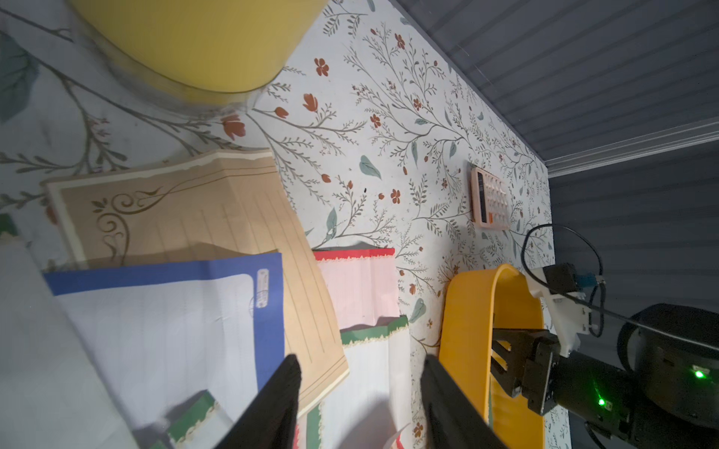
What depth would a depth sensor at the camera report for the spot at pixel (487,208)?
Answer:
39.6 centimetres
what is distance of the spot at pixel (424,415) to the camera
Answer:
27.5 centimetres
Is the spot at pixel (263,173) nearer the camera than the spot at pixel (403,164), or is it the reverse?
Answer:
The spot at pixel (263,173)
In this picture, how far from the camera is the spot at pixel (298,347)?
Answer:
18.3 centimetres
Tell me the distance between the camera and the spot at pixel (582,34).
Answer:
38.7 centimetres
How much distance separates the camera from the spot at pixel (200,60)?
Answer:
11.1 centimetres
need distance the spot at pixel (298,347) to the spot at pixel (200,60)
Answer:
17.0 centimetres
